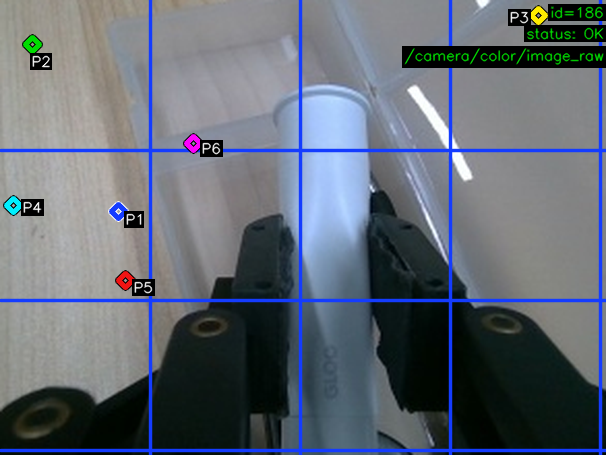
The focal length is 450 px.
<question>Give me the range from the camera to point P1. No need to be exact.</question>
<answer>Roughly 13 centimetres</answer>
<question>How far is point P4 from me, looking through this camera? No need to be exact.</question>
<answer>Roughly 13 centimetres</answer>
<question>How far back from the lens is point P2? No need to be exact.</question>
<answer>Roughly 14 centimetres</answer>
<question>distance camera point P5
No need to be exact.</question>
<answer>Roughly 13 centimetres</answer>
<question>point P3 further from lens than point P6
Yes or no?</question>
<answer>No</answer>
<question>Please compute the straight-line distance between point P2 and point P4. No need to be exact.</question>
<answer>Roughly 6 centimetres</answer>
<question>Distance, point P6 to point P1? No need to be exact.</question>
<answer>Roughly 3 centimetres</answer>
